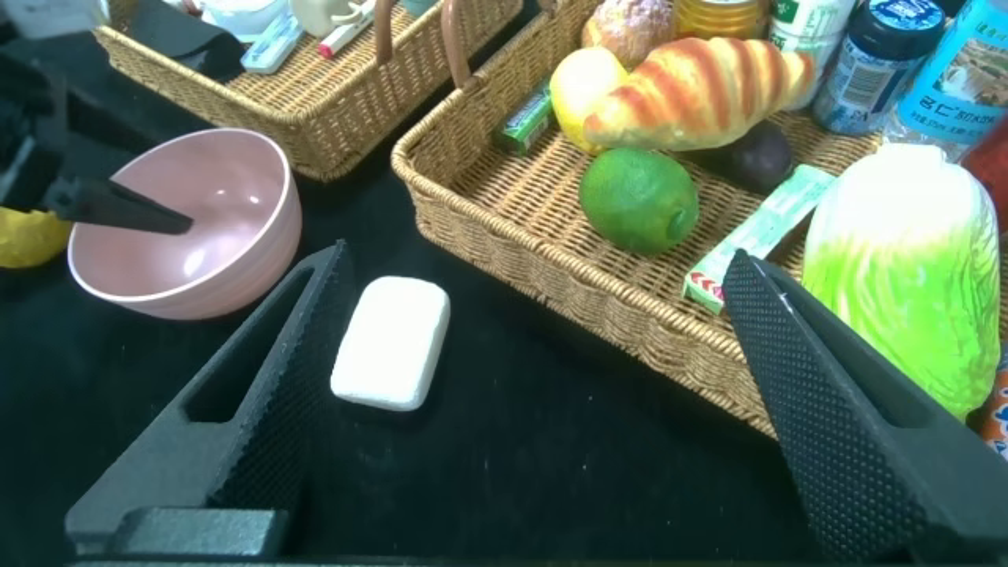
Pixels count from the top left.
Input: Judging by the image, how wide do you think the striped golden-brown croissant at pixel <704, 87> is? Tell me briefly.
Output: Maybe 6.5 cm.
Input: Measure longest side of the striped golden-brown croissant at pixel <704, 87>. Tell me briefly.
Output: Maybe 13.0 cm.
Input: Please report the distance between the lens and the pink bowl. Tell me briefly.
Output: 36.7 cm.
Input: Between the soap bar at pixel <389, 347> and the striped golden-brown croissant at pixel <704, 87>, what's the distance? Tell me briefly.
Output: Close to 24.8 cm.
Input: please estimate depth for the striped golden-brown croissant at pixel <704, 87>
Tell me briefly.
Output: Roughly 30.4 cm from the viewpoint.
